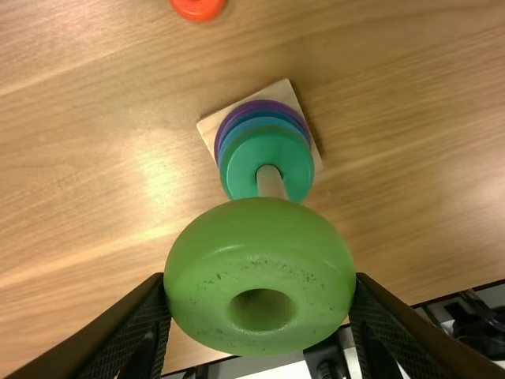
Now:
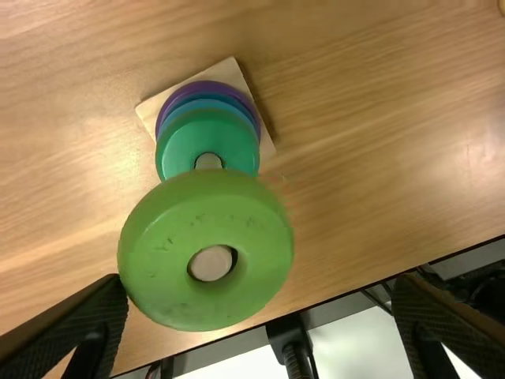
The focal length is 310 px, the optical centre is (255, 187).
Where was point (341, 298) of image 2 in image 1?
hidden
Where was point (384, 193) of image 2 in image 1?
[429, 212]
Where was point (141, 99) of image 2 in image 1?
[202, 115]
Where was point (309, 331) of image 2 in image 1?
[345, 350]
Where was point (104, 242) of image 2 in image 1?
[157, 246]
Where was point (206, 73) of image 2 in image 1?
[262, 93]
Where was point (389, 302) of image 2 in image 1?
hidden
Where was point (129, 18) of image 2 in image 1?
[197, 43]
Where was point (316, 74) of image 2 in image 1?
[365, 95]
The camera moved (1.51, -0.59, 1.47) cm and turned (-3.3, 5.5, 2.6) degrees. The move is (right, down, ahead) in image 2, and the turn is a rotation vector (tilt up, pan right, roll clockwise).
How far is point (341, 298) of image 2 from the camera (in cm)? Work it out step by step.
Match in image 1: hidden, so can't triangulate
Depth ~ 36.8 cm
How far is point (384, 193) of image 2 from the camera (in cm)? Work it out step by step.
Match in image 1: (429, 212)
Lens distortion: small
Corrected for the turn = (429, 212) rotated by (3.3, -5.5, -2.6) degrees = (392, 186)
Shift in x = 392 - 384 = 8 px, too small to triangulate
Depth ~ 31.2 cm
